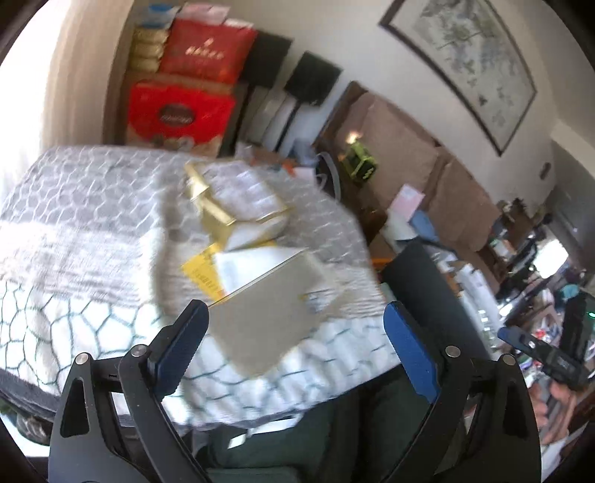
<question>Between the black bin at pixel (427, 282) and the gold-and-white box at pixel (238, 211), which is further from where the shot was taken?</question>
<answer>The black bin</answer>
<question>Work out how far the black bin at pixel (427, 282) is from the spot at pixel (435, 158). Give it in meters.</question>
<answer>1.089 meters</answer>
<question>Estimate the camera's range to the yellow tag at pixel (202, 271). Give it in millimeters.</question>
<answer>226 millimeters</answer>
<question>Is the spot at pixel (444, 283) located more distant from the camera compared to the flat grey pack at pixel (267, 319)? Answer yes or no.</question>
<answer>Yes</answer>
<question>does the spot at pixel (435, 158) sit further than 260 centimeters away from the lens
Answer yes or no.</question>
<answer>No</answer>
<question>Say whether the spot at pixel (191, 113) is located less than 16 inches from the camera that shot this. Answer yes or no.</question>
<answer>No</answer>
